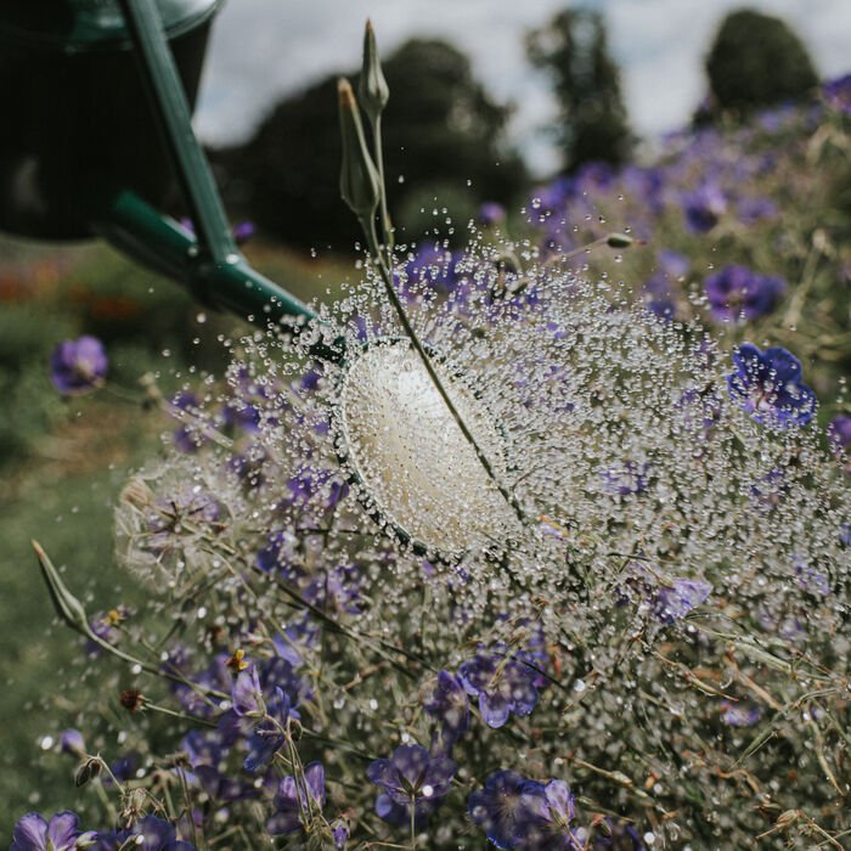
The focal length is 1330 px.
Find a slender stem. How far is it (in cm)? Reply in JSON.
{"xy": [383, 186], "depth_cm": 57.1}
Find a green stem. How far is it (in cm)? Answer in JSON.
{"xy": [433, 371], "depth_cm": 56.8}
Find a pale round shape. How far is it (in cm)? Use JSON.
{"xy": [422, 452], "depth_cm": 64.0}
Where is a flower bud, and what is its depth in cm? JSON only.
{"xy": [356, 158], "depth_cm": 53.5}
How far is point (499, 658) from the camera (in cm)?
64.7
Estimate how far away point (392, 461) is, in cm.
63.7
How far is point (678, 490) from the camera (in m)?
0.633
